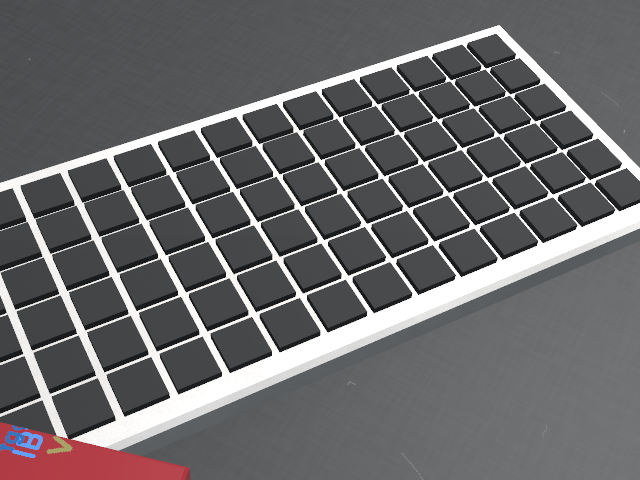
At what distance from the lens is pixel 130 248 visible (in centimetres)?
36.3

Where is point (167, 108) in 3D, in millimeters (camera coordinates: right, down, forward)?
(-68, -59, 436)

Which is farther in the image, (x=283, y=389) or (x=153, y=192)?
(x=153, y=192)

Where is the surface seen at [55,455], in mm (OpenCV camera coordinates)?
(-60, 49, 223)

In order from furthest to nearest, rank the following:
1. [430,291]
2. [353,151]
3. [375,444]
[353,151], [430,291], [375,444]

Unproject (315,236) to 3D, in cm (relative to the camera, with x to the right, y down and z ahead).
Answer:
(-0.2, -0.1, 37.1)

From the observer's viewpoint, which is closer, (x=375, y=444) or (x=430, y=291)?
(x=375, y=444)

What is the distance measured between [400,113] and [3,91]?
0.177 m

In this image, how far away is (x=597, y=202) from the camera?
391 mm

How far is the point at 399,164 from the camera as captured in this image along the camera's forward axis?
0.398m

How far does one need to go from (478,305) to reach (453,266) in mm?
17

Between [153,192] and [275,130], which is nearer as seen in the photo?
[153,192]

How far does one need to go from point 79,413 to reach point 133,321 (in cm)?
3.9

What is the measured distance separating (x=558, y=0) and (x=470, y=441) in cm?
26.2

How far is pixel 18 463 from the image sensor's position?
0.727 ft

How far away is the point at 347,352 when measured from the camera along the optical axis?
34.5cm

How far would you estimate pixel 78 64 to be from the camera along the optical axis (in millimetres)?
451

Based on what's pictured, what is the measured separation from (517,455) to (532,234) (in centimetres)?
8.8

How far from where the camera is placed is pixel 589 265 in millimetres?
392

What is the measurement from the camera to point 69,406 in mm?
320

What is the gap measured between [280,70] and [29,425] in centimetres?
21.2

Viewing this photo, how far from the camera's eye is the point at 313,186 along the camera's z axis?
0.388 metres

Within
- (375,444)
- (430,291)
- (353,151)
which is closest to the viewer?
(375,444)
